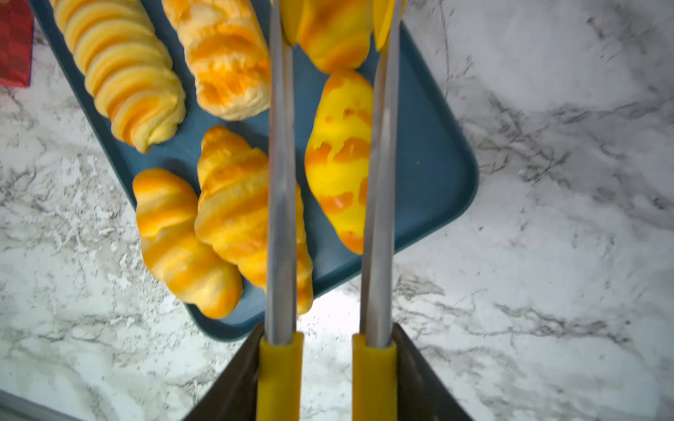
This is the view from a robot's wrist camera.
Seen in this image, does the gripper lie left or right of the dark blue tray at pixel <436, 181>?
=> left
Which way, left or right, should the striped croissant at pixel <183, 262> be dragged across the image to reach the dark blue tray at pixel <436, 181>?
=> right
